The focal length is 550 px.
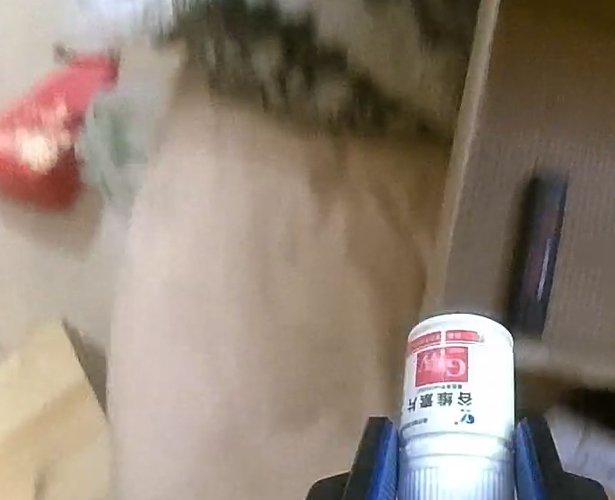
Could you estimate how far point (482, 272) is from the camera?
0.260 meters

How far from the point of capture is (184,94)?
347mm

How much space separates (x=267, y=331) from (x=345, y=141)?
0.118 metres

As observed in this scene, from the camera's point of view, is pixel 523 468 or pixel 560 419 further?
pixel 560 419

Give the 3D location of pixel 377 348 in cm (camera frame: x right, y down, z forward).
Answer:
(3.2, 4.5, 25.0)

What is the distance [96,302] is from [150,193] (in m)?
0.554

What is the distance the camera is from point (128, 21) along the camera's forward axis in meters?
0.310

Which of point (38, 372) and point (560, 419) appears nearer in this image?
point (560, 419)

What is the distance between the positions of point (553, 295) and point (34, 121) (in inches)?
36.08

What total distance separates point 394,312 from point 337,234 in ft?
0.167

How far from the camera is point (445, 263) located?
16.9cm

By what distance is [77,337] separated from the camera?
684 millimetres

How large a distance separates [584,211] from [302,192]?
149 mm

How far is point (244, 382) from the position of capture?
250 millimetres

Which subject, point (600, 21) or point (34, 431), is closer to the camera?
point (600, 21)

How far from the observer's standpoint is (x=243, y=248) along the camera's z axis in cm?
28.4

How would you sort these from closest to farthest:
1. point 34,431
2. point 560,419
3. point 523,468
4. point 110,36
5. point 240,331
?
point 523,468, point 560,419, point 240,331, point 110,36, point 34,431

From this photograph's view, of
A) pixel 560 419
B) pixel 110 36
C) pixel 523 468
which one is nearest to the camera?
pixel 523 468

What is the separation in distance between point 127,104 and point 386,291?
1.952 feet

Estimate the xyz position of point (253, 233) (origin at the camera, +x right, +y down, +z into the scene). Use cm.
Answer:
(-2.8, -0.9, 28.7)

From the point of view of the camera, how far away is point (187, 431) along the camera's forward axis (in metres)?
0.242

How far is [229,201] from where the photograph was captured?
11.75 inches

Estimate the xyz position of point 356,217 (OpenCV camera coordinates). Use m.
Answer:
(0.025, -0.017, 0.284)
